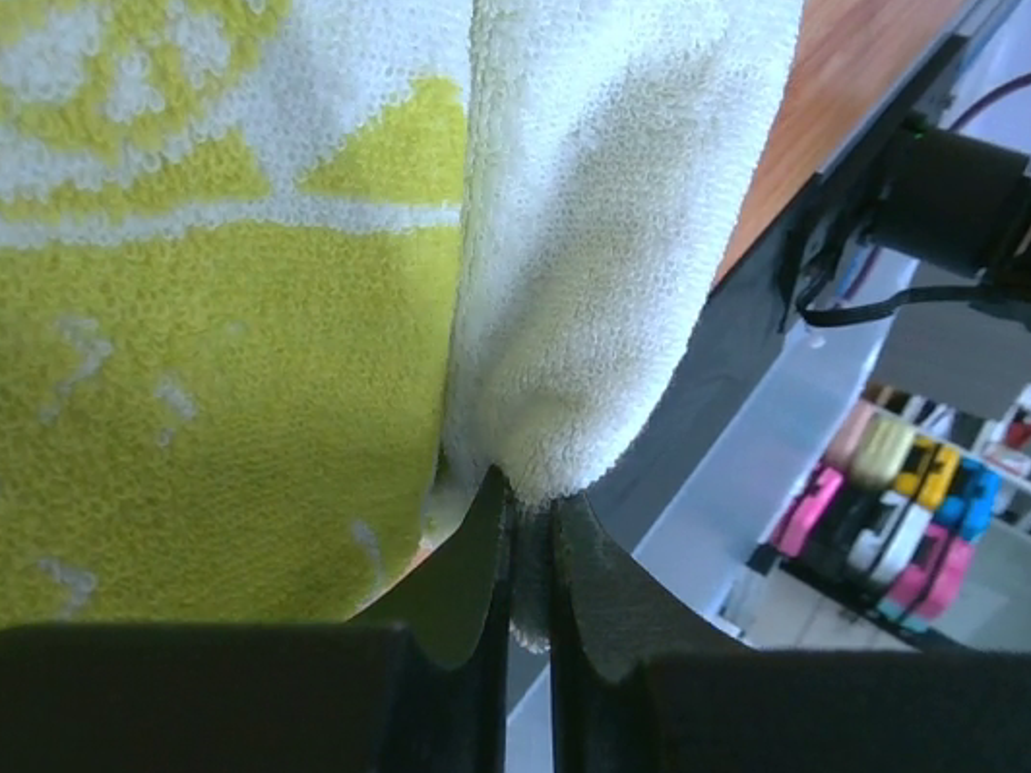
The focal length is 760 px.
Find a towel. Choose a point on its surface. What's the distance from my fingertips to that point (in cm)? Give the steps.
Where the fingertips would meet: at (532, 491), depth ~ 14.9 cm
Towel: at (634, 37), depth ~ 11.1 cm
Forward = object depth - fingertip depth = 11.1 - 14.9 = -3.8 cm
Right of the fingertips ~ 1.5 cm
Down from the fingertips ~ -7.2 cm
Straight-line distance = sqrt(forward**2 + right**2 + down**2) = sqrt((-3.8)**2 + 1.5**2 + (-7.2)**2) = 8.3 cm
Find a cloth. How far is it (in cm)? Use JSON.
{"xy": [190, 169], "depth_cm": 7.8}
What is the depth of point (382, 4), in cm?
8.7
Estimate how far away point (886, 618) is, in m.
3.755
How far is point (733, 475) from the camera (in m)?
0.467
